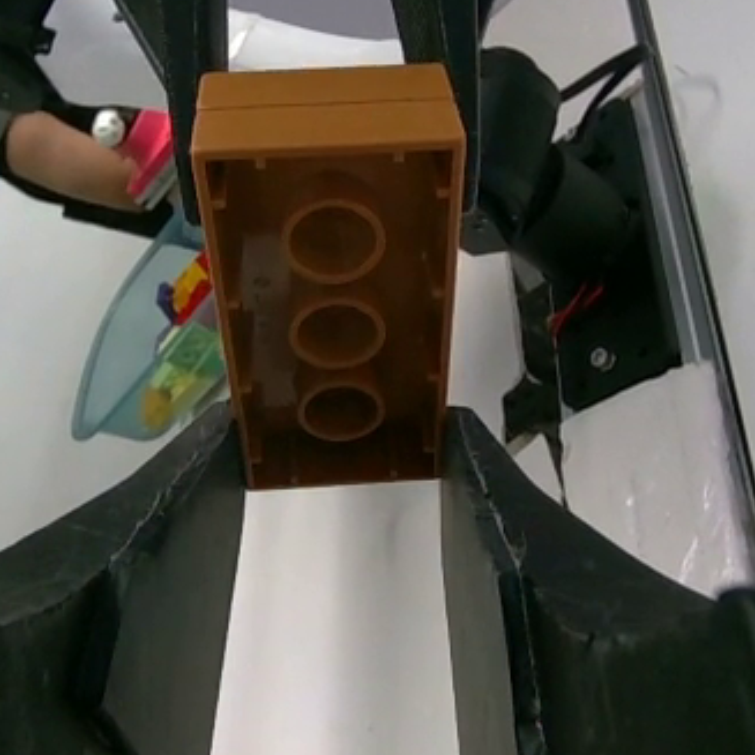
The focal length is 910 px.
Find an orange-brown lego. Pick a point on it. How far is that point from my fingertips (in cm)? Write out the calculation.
Where the fingertips would meet: pixel (343, 422), depth ≈ 14.9 cm
Orange-brown lego: pixel (329, 169), depth ≈ 11.8 cm
Ahead = object depth − fingertip depth = 11.8 − 14.9 = -3.1 cm
Right of the fingertips ≈ -0.1 cm
Down from the fingertips ≈ -3.7 cm
Straight-line distance = √(ahead² + right² + down²) = √((-3.1)² + (-0.1)² + (-3.7)²) = 4.8 cm
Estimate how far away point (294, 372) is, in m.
0.137
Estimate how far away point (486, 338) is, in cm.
59.0
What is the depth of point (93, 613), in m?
0.070
